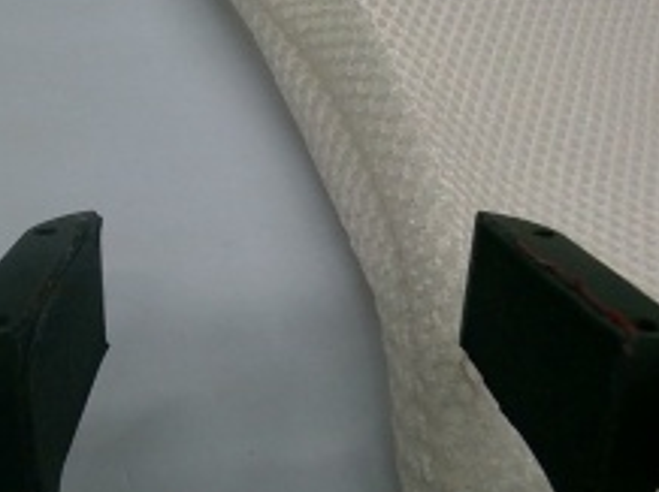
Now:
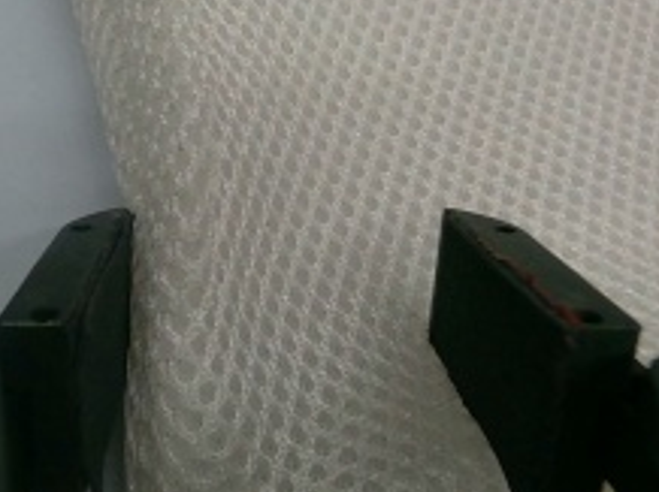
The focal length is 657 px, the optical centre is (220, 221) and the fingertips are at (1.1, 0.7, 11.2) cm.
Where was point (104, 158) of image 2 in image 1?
[343, 241]
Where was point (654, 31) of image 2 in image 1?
out of view
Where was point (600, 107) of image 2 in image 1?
out of view
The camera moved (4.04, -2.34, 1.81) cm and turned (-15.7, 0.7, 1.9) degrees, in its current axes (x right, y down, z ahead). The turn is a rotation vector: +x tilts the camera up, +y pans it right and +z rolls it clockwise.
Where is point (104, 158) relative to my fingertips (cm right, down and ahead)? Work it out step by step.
Match in image 1: (343, 241)
Lens distortion: small
With the camera's turn undone = (343, 241) rotated by (15.7, -0.7, -1.9) degrees = (336, 54)
Disparity in x = 336 - 104 = 232 px
Pixels from centre = 336 - 220 = 116 px
Depth = (focal length · move right - pixels from centre · move ahead) / disparity = (657 · 4.04 - 116 · 1.81) / 232 = (2654.28 - 209.96) / 232 = 2444.32 / 232 = 10.5 cm
Right of the camera = (x - centre x) · depth / focal length = (104 - 220) · 10.5 / 657 = -1.9 cm
Down from the camera = (y - centre y) · depth / focal length = (158 - 221) · 10.5 / 657 = -1.0 cm
Offset = (right, down, depth) - fingertips = (-1.9, -1.0, 10.5) - (1.1, 0.7, 11.2) = (-3.0, -1.7, -0.7) cm
Between the fingers? no
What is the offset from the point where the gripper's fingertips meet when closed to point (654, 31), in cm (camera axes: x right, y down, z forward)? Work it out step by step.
Match in image 1: out of view, so can't triangulate
Estimated depth ≈ 15.5 cm
Right of the camera ≈ 10.4 cm
Down from the camera ≈ -4.6 cm
Offset = (right, down, depth) - fingertips = (10.4, -4.6, 15.5) - (1.1, 0.7, 11.2) = (9.3, -5.3, 4.3) cm
Between the fingers? no
